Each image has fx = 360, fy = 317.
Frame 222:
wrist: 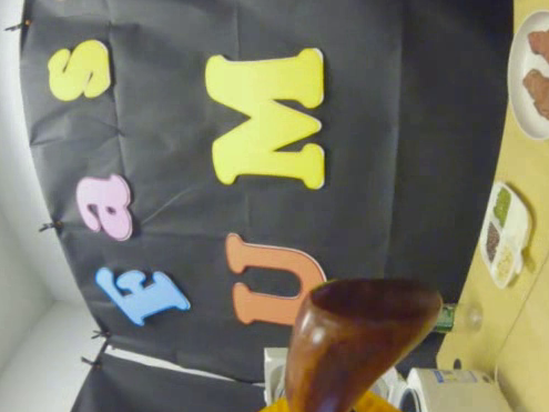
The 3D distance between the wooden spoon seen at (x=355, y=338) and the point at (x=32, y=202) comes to 155.2cm.
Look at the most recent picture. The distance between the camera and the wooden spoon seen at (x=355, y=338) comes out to 7.7cm.
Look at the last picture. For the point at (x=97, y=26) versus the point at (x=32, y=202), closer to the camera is the point at (x=97, y=26).
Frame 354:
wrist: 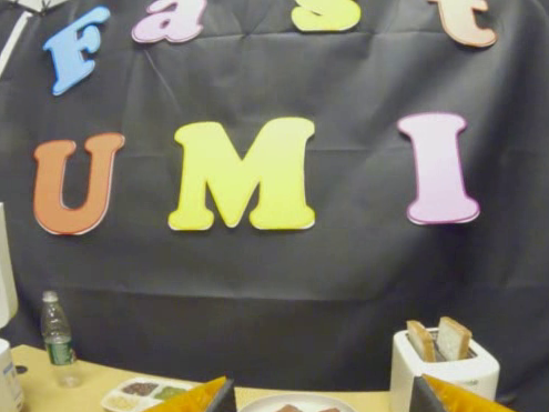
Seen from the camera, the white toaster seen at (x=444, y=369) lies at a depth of 35.3cm.
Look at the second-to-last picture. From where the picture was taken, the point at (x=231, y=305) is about 102.9cm away.
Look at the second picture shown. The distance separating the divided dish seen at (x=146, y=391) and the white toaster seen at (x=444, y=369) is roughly 52.6cm.
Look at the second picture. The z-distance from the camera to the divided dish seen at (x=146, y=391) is 55.5cm.
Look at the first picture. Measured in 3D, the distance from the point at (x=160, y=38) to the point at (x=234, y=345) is 104.6cm.
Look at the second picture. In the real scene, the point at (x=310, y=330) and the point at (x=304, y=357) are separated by 7.5cm, point to point.
